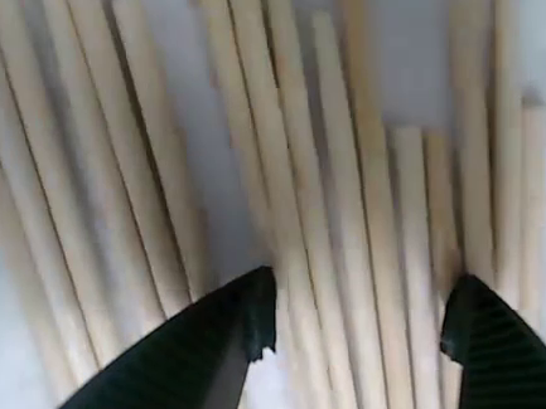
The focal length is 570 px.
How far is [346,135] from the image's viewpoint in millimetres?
126

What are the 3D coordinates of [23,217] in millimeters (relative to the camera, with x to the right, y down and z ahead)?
(-55, 3, 128)

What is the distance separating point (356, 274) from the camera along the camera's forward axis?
137mm

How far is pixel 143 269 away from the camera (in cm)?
13.5

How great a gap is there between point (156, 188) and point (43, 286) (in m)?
0.035

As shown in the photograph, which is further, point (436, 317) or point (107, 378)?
point (436, 317)

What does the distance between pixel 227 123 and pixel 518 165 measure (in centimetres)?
6.8

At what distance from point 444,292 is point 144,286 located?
0.239 ft

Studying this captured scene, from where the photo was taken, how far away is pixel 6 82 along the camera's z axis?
0.118m

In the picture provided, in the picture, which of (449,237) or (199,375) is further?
(449,237)

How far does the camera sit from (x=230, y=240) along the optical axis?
0.136m

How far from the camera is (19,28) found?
0.115 metres

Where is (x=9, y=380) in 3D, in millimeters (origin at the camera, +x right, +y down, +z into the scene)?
(-65, 43, 144)

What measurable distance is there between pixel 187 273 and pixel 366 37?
0.068m

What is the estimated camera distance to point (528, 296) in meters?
0.143

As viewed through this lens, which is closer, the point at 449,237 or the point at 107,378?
the point at 107,378

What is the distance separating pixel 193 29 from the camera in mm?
119

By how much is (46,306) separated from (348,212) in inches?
2.92

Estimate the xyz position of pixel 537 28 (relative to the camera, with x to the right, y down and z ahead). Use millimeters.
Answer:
(58, -39, 121)

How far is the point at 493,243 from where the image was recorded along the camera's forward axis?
0.139 m
